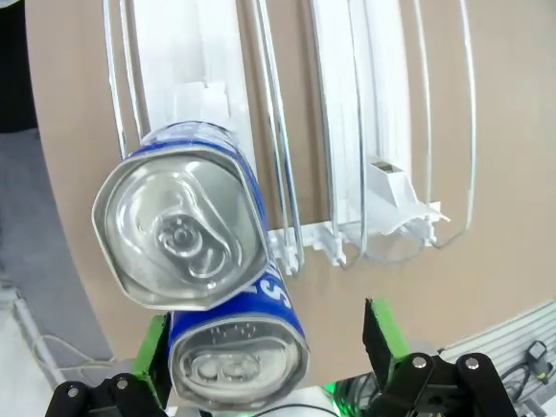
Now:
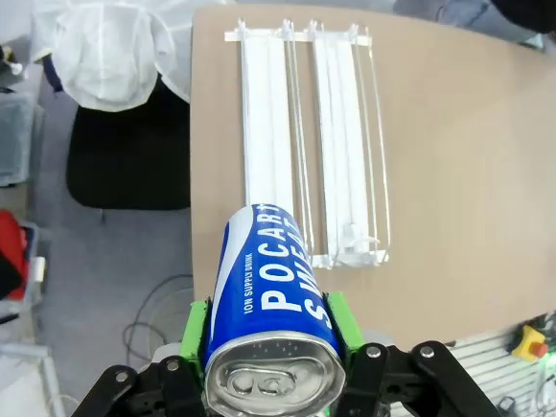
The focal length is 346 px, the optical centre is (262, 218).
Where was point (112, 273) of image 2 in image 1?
hidden
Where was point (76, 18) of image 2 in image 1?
out of view
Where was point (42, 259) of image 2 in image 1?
out of view
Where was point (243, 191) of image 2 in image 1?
[136, 110]
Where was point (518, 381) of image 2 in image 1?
[551, 321]
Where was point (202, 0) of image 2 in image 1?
out of view
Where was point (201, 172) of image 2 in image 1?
[49, 86]
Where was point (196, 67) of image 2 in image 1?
out of view
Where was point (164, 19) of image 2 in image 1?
out of view
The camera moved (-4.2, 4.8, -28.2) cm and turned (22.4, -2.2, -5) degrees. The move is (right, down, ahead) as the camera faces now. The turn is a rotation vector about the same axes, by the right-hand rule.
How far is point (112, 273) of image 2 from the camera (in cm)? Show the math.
In image 1: hidden, so can't triangulate
Estimated depth ≈ 137.7 cm
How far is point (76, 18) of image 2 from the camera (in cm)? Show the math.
In image 1: out of view, so can't triangulate
Estimated depth ≈ 65.9 cm
